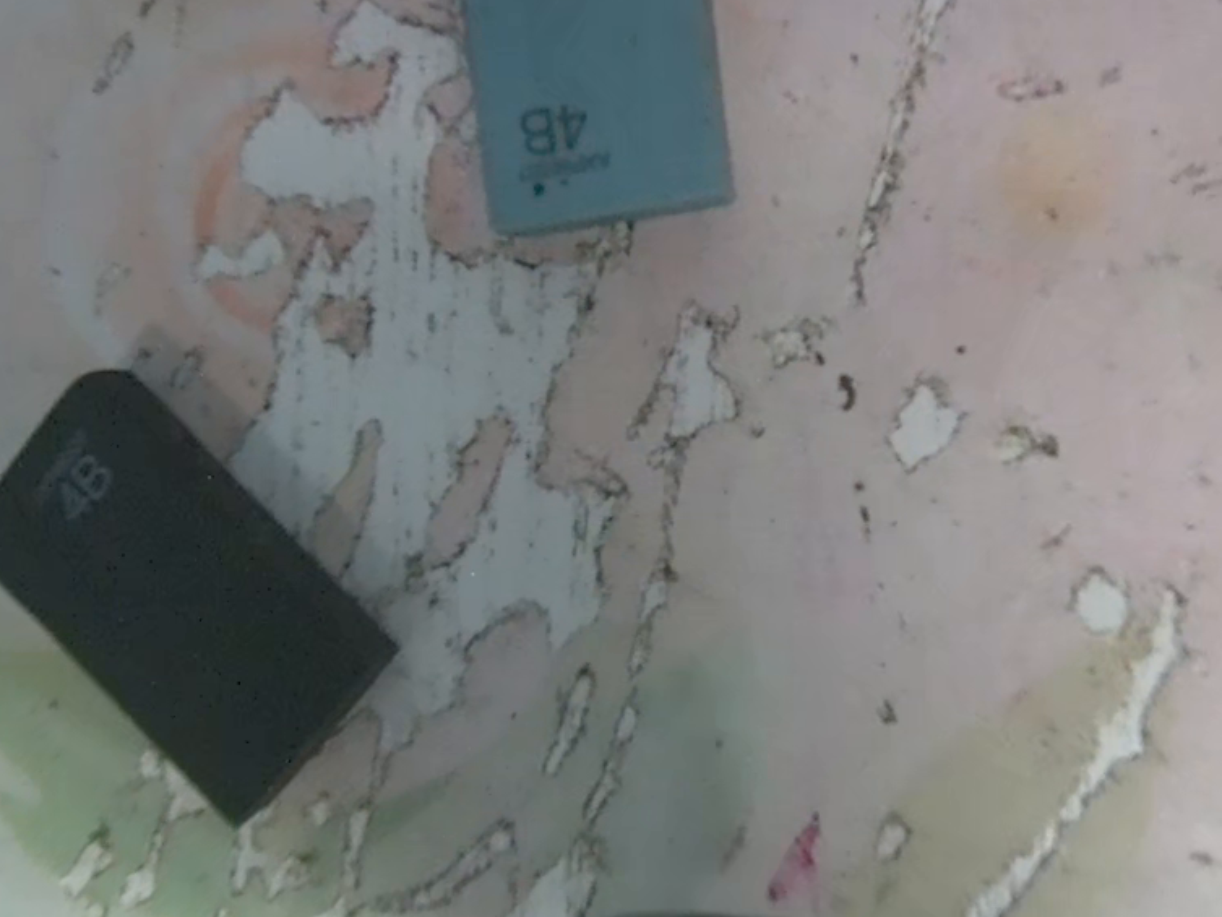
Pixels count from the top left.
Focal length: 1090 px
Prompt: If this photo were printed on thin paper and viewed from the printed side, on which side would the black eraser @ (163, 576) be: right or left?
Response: Left

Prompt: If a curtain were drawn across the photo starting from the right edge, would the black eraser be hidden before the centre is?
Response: No

